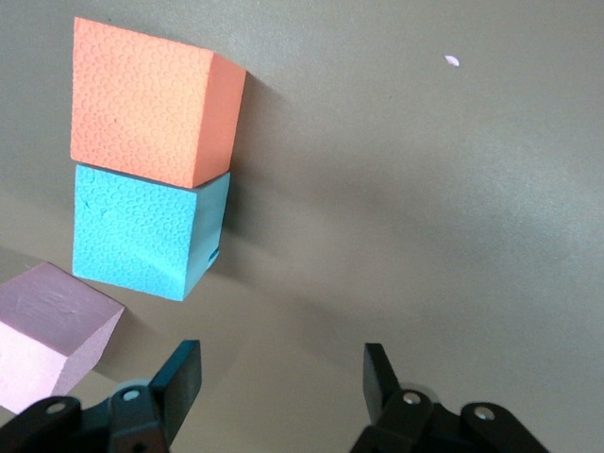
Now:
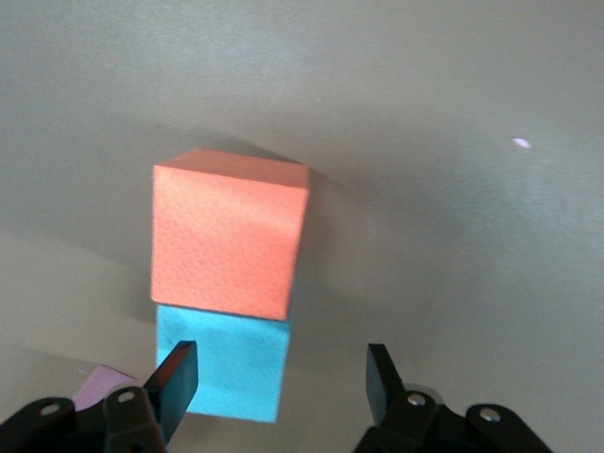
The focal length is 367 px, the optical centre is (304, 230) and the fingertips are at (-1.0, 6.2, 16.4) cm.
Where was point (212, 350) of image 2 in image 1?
[124, 217]
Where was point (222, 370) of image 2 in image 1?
[133, 240]
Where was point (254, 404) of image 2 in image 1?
[161, 278]
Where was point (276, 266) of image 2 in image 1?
[184, 130]
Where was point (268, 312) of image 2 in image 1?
[176, 179]
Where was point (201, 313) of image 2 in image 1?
[115, 176]
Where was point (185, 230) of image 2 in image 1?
[101, 86]
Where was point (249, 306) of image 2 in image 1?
[158, 170]
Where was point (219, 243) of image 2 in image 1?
[132, 102]
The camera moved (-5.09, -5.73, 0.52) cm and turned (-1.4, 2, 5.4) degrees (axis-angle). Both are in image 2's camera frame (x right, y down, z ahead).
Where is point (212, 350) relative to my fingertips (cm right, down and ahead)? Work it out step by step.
In image 1: (124, 217)
Lens distortion: small
With the camera's turn undone = (124, 217) rotated by (1.4, -2, -5.4) degrees = (107, 226)
Disparity in y = 226 - 350 = -124 px
Pixels from centre = 226 - 230 = -4 px
Depth = (focal length * move down - pixels from centre * move ahead) / disparity = (367 * (-5.73) - (-4) * 0.52) / (-124) = (-2102.91 - (-2.08)) / (-124) = -2100.83 / (-124) = 16.9 cm
Right of the camera = (x - centre x) * depth / focal length = (212 - 304) * 16.9 / 367 = -4.2 cm
Down from the camera = (y - centre y) * depth / focal length = (350 - 230) * 16.9 / 367 = 5.5 cm
Offset = (right, down, depth) - fingertips = (-4.2, 5.5, 16.9) - (-1.0, 6.2, 16.4) = (-3.2, -0.7, 0.5) cm
Between the fingers? maybe
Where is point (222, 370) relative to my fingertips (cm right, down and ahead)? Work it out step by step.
In image 1: (133, 240)
Lens distortion: small
With the camera's turn undone = (133, 240) rotated by (1.4, -2, -5.4) degrees = (119, 248)
Disparity in y = 248 - 370 = -122 px
Pixels from centre = 248 - 230 = 18 px
Depth = (focal length * move down - pixels from centre * move ahead) / disparity = (367 * (-5.73) - 18 * 0.52) / (-122) = (-2102.91 - 9.36) / (-122) = -2112.27 / (-122) = 17.3 cm
Right of the camera = (x - centre x) * depth / focal length = (222 - 304) * 17.3 / 367 = -3.9 cm
Down from the camera = (y - centre y) * depth / focal length = (370 - 230) * 17.3 / 367 = 6.6 cm
Offset = (right, down, depth) - fingertips = (-3.9, 6.6, 17.3) - (-1.0, 6.2, 16.4) = (-2.9, 0.4, 0.9) cm
Between the fingers? maybe
